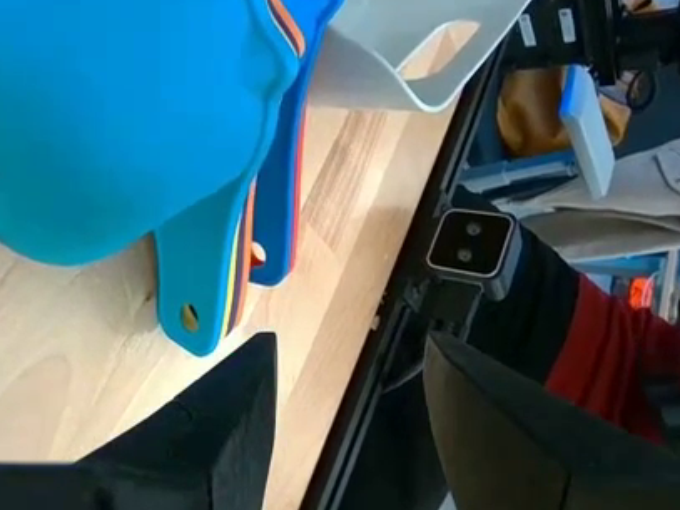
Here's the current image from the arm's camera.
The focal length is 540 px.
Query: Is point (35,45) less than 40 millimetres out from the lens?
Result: no
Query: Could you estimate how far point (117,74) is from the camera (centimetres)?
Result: Roughly 9.1 centimetres from the viewpoint.
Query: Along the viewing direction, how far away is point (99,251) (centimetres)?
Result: Depth: 11.0 centimetres.
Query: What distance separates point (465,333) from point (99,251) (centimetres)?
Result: Roughly 23.9 centimetres.
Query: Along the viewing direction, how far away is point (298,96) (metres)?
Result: Approximately 0.163 metres.
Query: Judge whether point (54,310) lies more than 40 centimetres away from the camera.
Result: no
